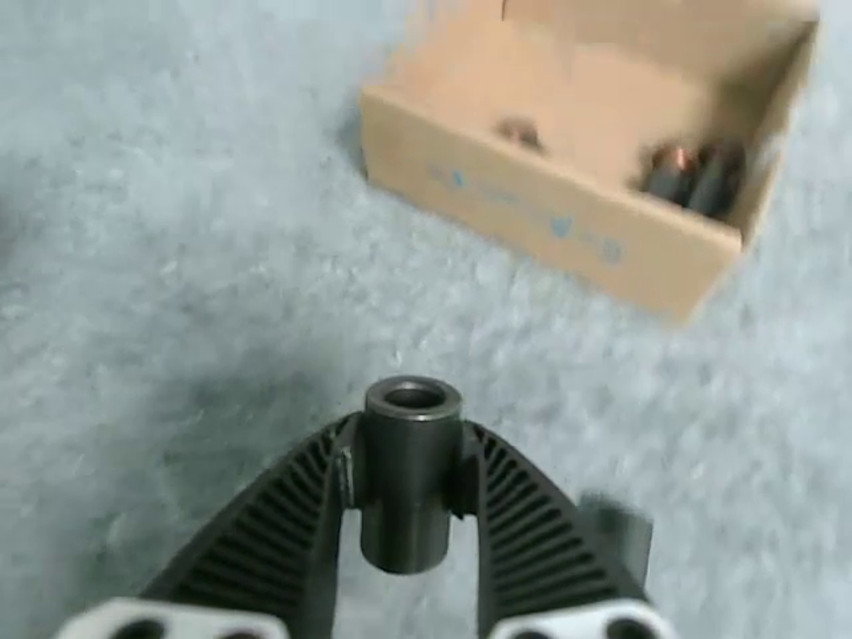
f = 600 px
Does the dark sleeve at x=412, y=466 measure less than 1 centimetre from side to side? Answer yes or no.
No.
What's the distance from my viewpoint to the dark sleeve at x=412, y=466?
11.0 centimetres.
